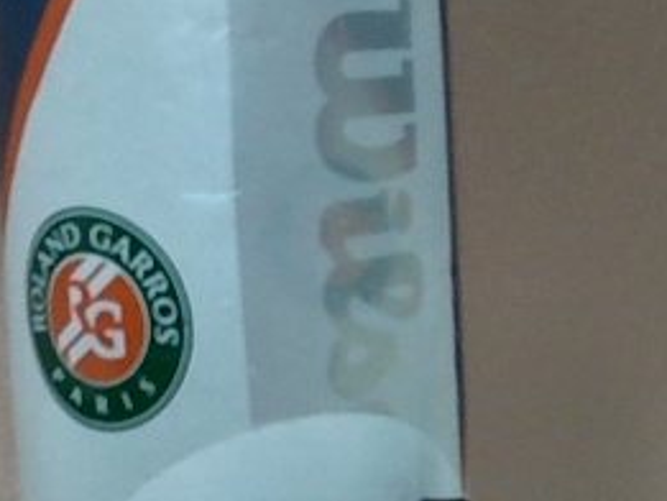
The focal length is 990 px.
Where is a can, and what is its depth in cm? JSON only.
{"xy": [223, 180], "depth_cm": 12.7}
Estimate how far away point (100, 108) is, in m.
0.129
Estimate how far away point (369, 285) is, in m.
0.133
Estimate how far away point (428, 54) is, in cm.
14.1
